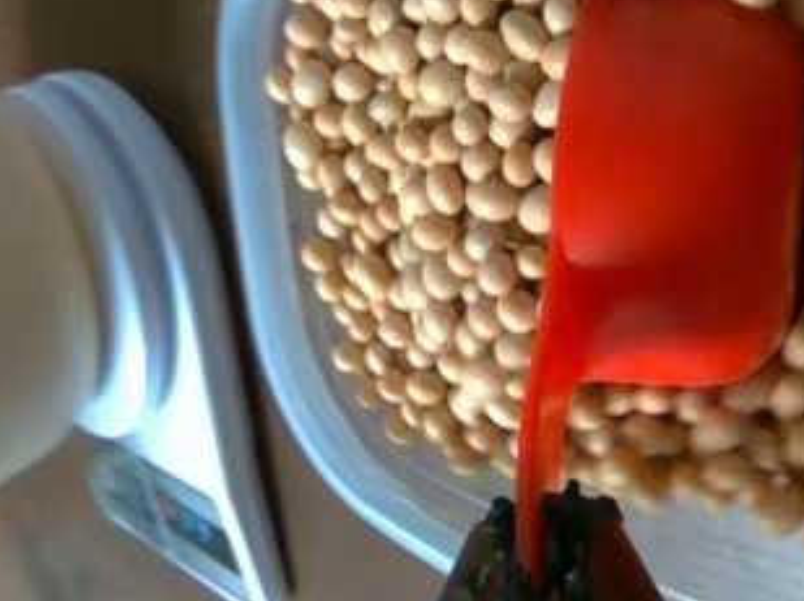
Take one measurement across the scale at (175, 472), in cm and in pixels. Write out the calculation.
Physical size ≈ 21.9 cm
Edges: (80, 75), (209, 587)
Size in pixels = sqrt((209 - 80)^2 + (587 - 75)^2) = 528 px
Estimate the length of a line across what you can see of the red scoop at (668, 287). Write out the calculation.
Physical size ≈ 3.1 cm
Edges: (550, 273), (790, 303)
Size in pixels = sqrt((790 - 550)^2 + (303 - 273)^2) = 242 px
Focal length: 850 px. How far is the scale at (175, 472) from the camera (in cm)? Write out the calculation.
Distance from the camera = focal length * physical size / size in pixels = 850 * 21.9 / 528 = 35.3 cm
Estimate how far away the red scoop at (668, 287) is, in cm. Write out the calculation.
Distance from the camera = focal length * physical size / size in pixels = 850 * 3.1 / 242 = 10.9 cm
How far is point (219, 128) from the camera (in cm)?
29.5
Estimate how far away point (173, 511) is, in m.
0.365
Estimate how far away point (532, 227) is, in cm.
13.7
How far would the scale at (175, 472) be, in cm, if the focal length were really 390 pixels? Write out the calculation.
Distance from the camera = focal length * physical size / size in pixels = 390 * 21.9 / 528 = 16.2 cm
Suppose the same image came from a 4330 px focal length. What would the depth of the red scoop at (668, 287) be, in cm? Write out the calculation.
Distance from the camera = focal length * physical size / size in pixels = 4330 * 3.1 / 242 = 55.5 cm
